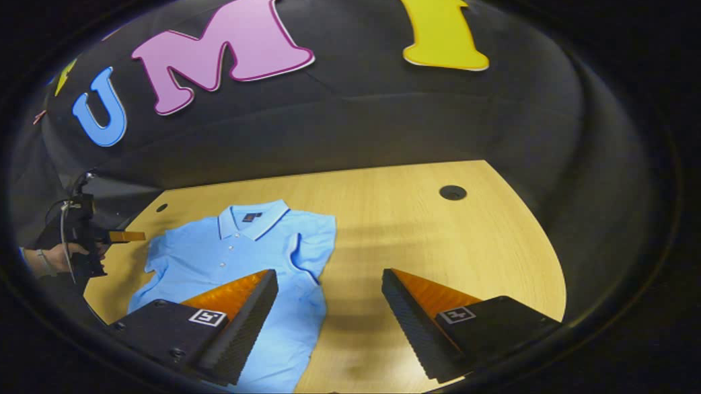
[request] Is the spot at pixel x=430, y=171 nearer to the camera than the spot at pixel x=420, y=107, or the other way round?
Options: the spot at pixel x=420, y=107 | the spot at pixel x=430, y=171
[reply] the spot at pixel x=420, y=107
[request] Is the spot at pixel x=342, y=192 nearer to the point the photo was taken from than the spot at pixel x=301, y=113?
Options: Yes | No
[reply] No
[request] For the log: distance between the spot at pixel x=440, y=228 and the spot at pixel x=430, y=171?
Options: 72 mm | 213 mm | 124 mm | 42 mm
[reply] 213 mm
[request] Would you say the spot at pixel x=277, y=204 sits under 200 mm away from the camera?
Options: Yes | No
[reply] No
